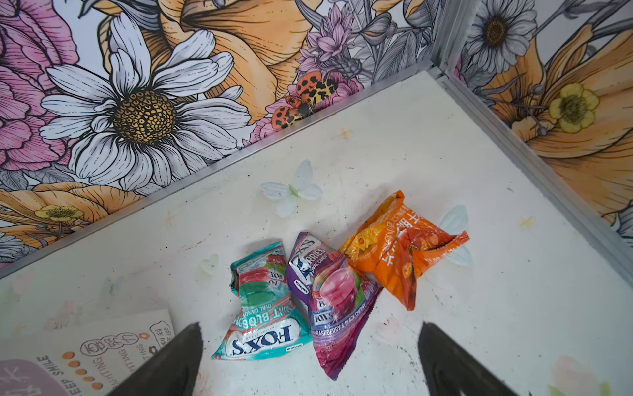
To come at the teal packet near 269,329 from its side facing away from the gripper, should you approach it from its left or right, in the camera's view?
left
If the robot pushed the teal packet near 269,329 sideways toward the orange packet near 399,244, would it push to the left or right, as seen by the camera?
right
